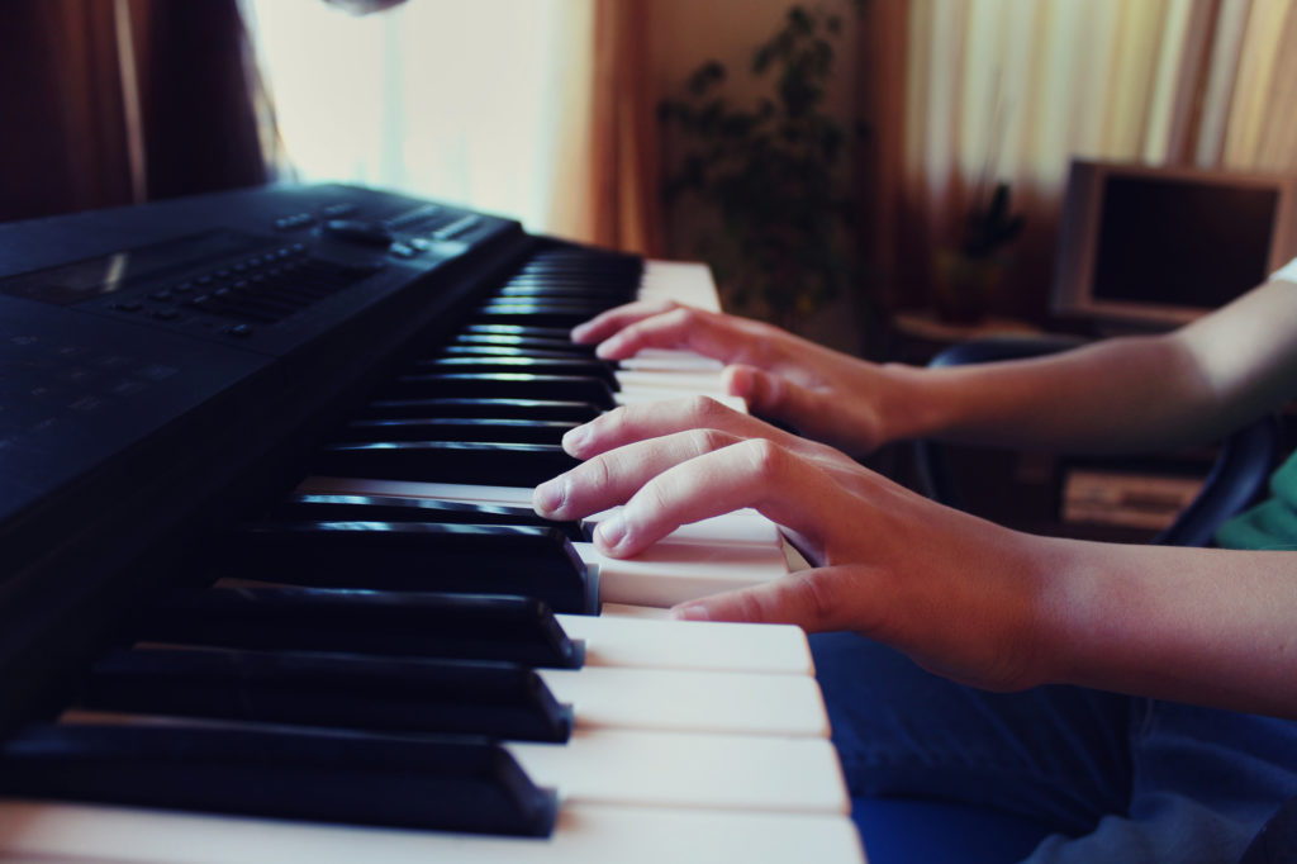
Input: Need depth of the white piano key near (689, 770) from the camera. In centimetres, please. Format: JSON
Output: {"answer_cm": 21.0}
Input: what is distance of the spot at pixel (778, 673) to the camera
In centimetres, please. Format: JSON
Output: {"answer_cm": 23.5}
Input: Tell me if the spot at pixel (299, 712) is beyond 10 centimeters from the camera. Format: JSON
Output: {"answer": true}
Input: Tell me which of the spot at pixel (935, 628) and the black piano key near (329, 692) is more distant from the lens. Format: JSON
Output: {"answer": "spot at pixel (935, 628)"}
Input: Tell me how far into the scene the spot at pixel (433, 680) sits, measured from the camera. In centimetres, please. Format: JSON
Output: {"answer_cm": 21.5}
